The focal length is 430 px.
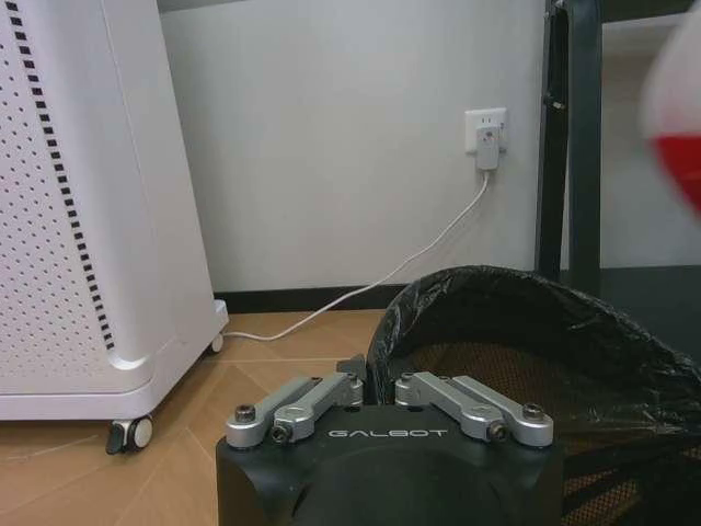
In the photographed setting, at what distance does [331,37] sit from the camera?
0.864m

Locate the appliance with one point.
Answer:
[88, 219]

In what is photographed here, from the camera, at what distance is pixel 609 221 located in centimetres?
92.4

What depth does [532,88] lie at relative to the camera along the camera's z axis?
0.856 m

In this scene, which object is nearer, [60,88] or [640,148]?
[60,88]

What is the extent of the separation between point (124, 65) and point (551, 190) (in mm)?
731

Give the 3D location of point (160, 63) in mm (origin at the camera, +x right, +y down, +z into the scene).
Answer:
(-307, -332, 686)

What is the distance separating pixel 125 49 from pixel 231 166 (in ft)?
1.263

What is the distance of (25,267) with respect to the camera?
0.543m

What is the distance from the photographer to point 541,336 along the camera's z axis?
0.983ft

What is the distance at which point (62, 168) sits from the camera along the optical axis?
0.515m

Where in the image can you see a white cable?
(346,296)

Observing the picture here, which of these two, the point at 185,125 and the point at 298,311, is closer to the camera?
the point at 185,125

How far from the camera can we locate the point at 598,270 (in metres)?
0.647

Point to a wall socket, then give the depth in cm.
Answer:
(473, 119), 88.2 cm

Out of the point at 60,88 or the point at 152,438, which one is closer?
the point at 60,88

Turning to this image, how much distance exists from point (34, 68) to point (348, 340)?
2.176 ft

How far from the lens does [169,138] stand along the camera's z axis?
70.5cm

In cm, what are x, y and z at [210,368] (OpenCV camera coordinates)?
(-27.4, 19.2, 83.6)

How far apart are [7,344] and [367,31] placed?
0.812 meters
